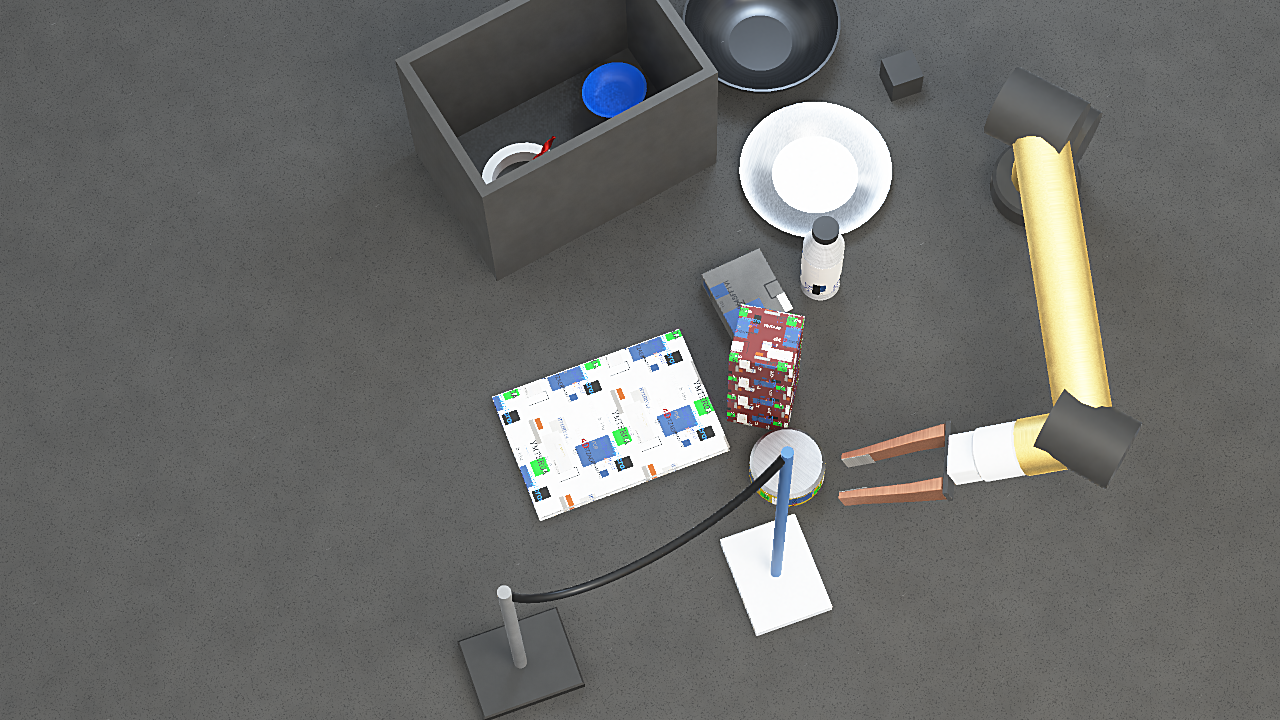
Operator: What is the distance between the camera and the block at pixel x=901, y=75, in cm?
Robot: about 297 cm
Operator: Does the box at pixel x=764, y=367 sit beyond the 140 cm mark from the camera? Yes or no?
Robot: yes
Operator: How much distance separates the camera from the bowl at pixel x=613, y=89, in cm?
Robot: about 297 cm
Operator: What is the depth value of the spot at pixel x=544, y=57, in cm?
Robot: about 294 cm
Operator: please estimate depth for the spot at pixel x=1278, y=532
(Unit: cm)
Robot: about 278 cm
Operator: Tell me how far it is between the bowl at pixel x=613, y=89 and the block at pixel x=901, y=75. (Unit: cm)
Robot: about 34 cm
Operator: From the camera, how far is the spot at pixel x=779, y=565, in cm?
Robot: about 272 cm
